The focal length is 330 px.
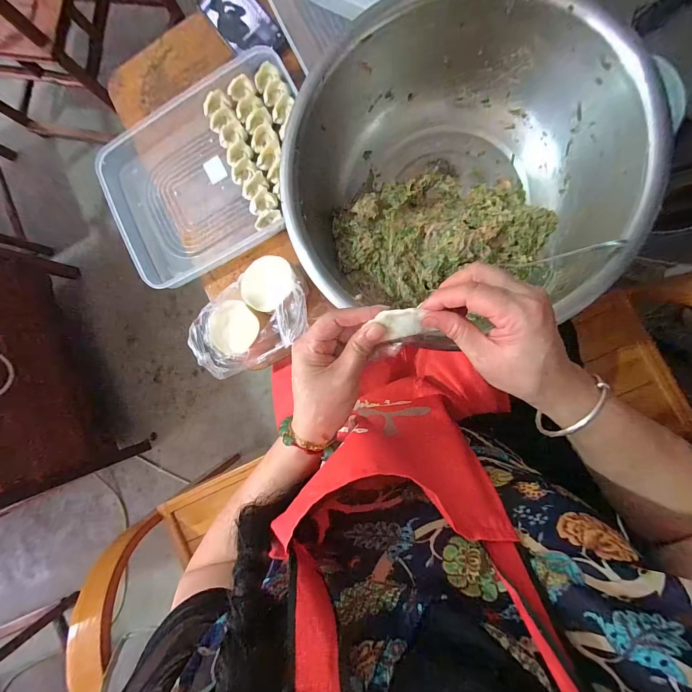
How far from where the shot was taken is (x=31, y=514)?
46.27 inches

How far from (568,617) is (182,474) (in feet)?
4.000

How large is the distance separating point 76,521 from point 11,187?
4.183 ft

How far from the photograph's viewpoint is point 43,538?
1222mm

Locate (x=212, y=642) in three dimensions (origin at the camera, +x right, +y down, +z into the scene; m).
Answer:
(-0.074, 0.163, 0.180)

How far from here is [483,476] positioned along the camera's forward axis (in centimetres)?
25.7

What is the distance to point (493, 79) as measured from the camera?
42.1 centimetres

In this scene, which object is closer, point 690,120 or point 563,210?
point 563,210

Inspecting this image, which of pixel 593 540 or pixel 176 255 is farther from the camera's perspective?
pixel 176 255

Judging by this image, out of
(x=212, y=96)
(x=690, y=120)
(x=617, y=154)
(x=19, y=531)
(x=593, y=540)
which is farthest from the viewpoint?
(x=19, y=531)

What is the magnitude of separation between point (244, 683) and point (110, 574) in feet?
2.023

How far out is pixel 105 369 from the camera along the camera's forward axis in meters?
1.149

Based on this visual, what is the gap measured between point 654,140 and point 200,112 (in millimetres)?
593

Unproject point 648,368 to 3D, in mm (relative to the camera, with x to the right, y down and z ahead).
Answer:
(522, 39, 563)

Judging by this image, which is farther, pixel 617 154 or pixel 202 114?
pixel 202 114

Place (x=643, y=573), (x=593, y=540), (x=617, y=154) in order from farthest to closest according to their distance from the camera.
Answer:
(x=617, y=154) → (x=593, y=540) → (x=643, y=573)

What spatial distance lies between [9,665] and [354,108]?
2.290 m

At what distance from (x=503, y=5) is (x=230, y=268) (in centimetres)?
46.9

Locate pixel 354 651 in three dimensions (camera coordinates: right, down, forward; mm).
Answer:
(5, 155, 166)

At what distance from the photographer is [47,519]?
1.195 meters

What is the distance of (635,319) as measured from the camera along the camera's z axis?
1.850 feet

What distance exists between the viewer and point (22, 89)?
3.562 feet

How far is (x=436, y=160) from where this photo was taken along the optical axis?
0.466 meters
